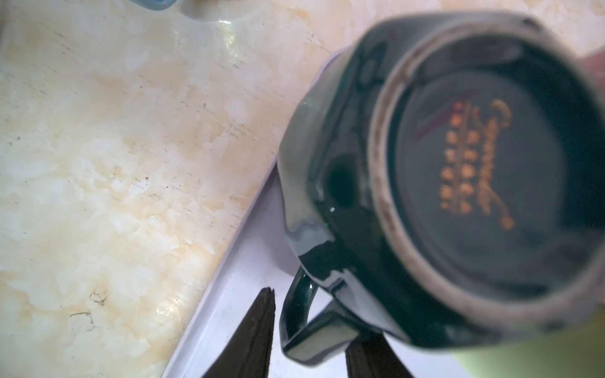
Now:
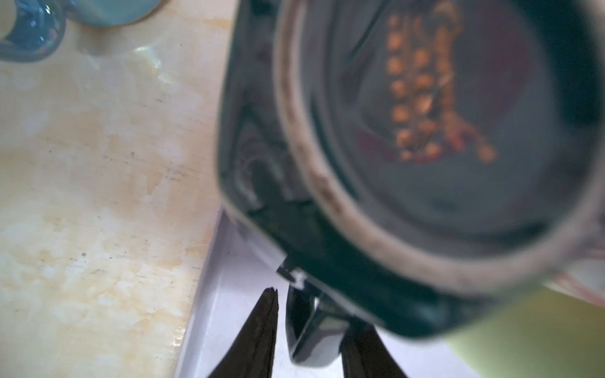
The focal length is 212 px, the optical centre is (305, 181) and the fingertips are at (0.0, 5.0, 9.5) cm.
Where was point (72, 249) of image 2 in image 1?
[138, 171]
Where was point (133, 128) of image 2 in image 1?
[209, 84]
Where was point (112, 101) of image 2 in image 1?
[198, 58]
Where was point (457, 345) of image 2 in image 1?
[465, 359]
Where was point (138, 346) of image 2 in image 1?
[172, 269]
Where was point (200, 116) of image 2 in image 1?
[266, 87]
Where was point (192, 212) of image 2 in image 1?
[242, 167]
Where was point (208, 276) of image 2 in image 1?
[245, 224]
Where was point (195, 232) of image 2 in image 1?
[241, 185]
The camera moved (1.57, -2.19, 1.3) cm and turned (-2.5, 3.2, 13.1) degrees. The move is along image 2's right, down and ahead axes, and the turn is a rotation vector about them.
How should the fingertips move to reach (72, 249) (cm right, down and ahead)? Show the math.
Match in image 1: (138, 171)
Lens distortion: small
Corrected for the turn = (138, 171) rotated by (2.5, -3.2, -13.1) degrees = (119, 202)
Parallax in x = 119 - 72 = 47 px
Pixels from centre = 119 - 305 = -186 px
Depth = (focal length · move right - pixels from centre · move ahead) / parallax = (212 · 1.57 - (-186) · 1.3) / 47 = (332.84 - (-241.8)) / 47 = 574.64 / 47 = 12.2 cm
Right of the camera ≈ -13.5 cm
Down from the camera ≈ 3.7 cm
From the fingertips = (right, down, depth) - fingertips = (-13.5, 3.7, 12.2) - (0.0, 5.0, 9.5) = (-13.5, -1.3, 2.7) cm
Between the fingers? no
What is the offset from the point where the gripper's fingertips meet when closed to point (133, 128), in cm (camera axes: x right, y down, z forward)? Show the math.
Match in image 1: (209, 84)
Lens distortion: small
Corrected for the turn = (209, 84) rotated by (2.5, -3.2, -13.1) degrees = (171, 97)
Parallax in x = 171 - 133 = 38 px
Pixels from centre = 171 - 305 = -134 px
Depth = (focal length · move right - pixels from centre · move ahead) / parallax = (212 · 1.57 - (-134) · 1.3) / 38 = (332.84 - (-174.2)) / 38 = 507.04 / 38 = 13.3 cm
Right of the camera ≈ -10.8 cm
Down from the camera ≈ -3.1 cm
From the fingertips = (right, down, depth) - fingertips = (-10.8, -3.1, 13.3) - (0.0, 5.0, 9.5) = (-10.8, -8.1, 3.8) cm
Between the fingers? no
